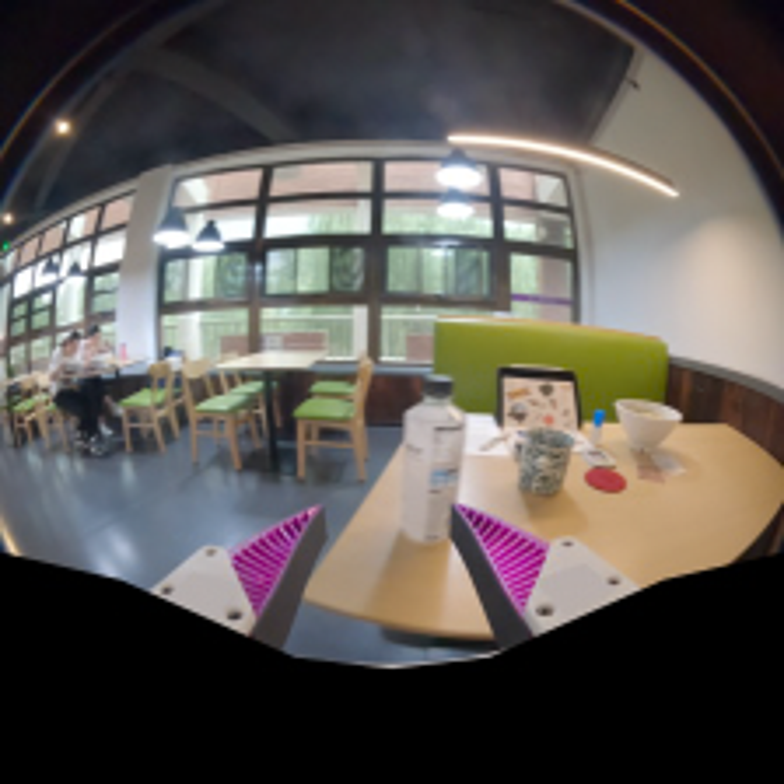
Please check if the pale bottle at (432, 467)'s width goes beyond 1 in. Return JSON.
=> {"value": true}
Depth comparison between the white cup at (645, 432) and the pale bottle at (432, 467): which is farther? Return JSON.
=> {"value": "white cup"}
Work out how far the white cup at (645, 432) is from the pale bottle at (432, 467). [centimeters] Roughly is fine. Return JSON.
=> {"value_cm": 55}
